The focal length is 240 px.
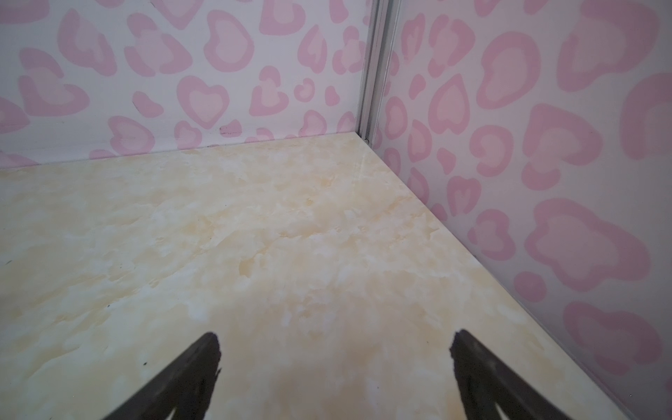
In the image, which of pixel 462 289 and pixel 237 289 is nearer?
pixel 237 289

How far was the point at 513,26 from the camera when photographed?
0.814ft

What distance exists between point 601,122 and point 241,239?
35.3cm

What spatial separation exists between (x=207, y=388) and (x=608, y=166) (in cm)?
32.5

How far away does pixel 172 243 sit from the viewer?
0.804 feet

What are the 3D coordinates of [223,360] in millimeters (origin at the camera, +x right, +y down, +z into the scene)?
(-82, 106, 175)

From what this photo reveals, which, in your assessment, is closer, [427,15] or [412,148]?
[427,15]

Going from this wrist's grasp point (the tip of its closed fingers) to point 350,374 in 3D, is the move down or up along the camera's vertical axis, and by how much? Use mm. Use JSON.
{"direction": "down", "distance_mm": 65}

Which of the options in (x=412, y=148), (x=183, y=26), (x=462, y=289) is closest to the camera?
(x=462, y=289)

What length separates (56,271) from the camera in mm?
212

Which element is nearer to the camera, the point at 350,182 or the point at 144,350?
the point at 144,350

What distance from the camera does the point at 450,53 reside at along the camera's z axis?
318 mm

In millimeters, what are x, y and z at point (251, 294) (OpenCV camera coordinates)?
(-74, 73, 213)

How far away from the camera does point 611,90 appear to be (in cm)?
19.5

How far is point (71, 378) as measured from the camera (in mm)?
159

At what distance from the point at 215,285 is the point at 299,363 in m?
0.101

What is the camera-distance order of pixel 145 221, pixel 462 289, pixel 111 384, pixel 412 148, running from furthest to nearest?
pixel 412 148, pixel 145 221, pixel 462 289, pixel 111 384

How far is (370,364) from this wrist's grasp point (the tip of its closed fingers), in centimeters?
11.1

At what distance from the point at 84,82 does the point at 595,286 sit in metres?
0.634

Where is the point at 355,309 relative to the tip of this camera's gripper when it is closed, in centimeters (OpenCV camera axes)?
(2.0, 3.4, 11.7)

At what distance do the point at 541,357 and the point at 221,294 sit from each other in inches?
10.96

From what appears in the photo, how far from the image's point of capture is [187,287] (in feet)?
0.698

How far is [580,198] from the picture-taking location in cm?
22.6

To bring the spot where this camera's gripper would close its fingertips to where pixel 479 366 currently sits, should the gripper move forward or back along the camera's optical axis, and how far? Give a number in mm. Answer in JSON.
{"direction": "back", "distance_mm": 19}

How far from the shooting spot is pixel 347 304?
0.215 metres

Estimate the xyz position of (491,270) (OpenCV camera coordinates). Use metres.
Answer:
(0.216, 0.079, 0.322)

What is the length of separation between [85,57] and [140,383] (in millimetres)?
373
